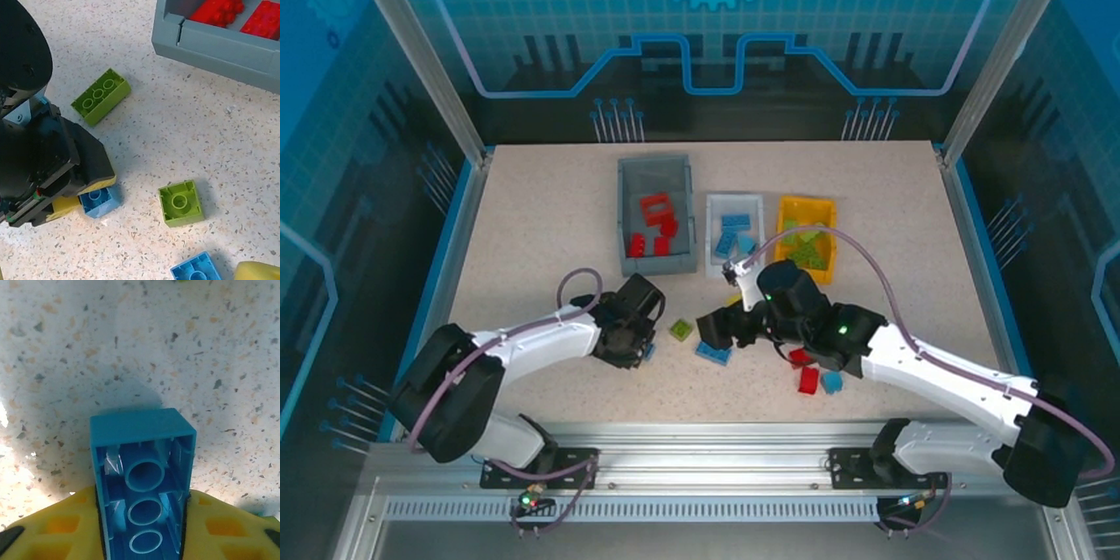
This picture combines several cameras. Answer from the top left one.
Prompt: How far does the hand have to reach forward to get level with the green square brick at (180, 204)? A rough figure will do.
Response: Around 16 centimetres.

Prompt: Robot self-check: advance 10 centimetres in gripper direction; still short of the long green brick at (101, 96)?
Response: Yes.

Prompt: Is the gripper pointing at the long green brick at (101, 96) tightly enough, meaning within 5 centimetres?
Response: Yes.

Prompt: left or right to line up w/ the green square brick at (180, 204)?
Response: Right.

